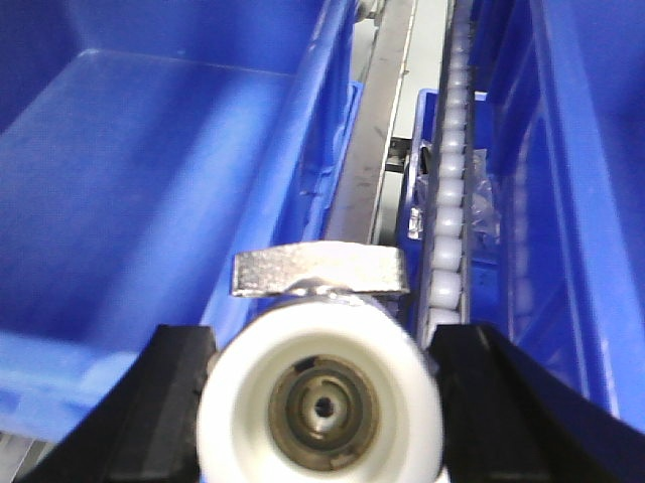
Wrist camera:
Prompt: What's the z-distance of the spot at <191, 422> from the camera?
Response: 3.4 inches

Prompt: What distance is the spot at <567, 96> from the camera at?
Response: 10.9 inches

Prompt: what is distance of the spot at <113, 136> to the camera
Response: 19.9 inches

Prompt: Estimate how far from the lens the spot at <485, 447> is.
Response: 2.9 inches

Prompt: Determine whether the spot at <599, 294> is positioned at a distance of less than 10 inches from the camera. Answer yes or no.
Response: yes

